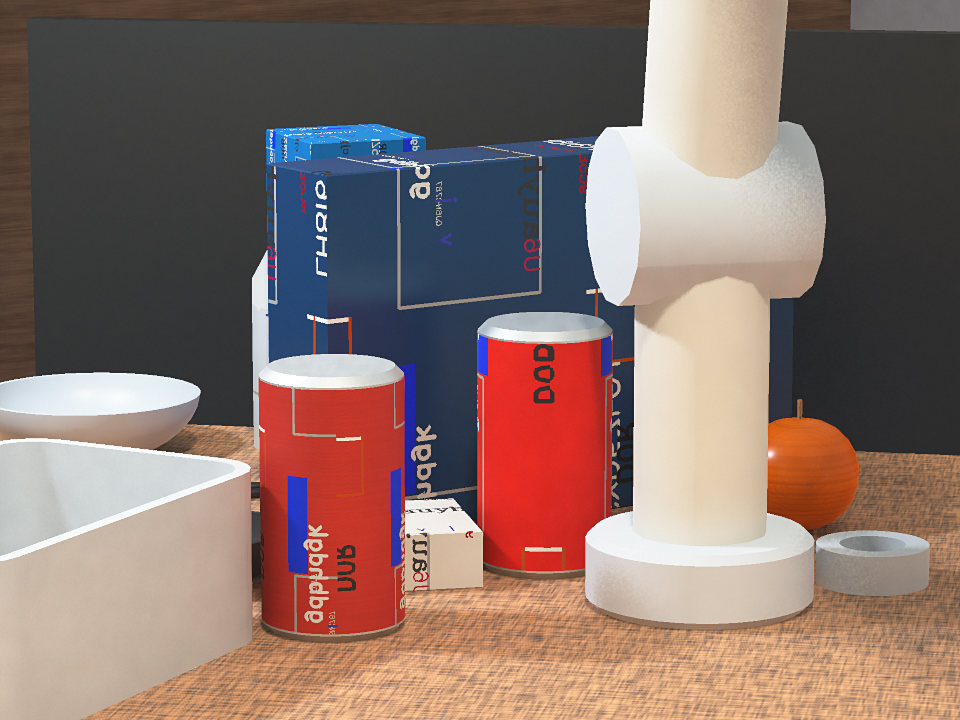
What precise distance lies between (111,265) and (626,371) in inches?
23.93

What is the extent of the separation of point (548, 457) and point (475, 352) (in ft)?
0.375

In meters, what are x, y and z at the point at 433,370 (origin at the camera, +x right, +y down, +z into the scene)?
(-0.024, 0.005, 1.688)

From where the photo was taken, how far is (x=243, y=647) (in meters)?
1.498

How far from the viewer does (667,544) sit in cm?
154.3

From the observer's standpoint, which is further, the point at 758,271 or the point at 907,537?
the point at 907,537

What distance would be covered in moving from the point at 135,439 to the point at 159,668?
1.415 feet

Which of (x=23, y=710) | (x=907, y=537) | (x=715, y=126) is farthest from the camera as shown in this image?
(x=907, y=537)

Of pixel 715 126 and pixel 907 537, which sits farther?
pixel 907 537

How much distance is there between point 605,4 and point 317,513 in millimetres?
3795

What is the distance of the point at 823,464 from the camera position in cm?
169.3

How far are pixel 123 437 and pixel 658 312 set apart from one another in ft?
1.417

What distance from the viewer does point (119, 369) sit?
227.8cm

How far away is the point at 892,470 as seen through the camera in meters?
1.862

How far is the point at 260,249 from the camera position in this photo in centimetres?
224.3

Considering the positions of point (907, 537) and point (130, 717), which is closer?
point (130, 717)

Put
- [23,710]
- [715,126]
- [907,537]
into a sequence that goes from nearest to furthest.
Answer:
[23,710], [715,126], [907,537]

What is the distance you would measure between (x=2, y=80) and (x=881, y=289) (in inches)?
108.30

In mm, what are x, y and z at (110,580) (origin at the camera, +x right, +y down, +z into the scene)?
(-155, 93, 1399)

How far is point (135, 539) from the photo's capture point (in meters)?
1.413

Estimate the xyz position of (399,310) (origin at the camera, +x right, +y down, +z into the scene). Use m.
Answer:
(-0.040, -0.025, 1.670)

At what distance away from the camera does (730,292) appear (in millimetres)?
1520

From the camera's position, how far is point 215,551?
1.472 m
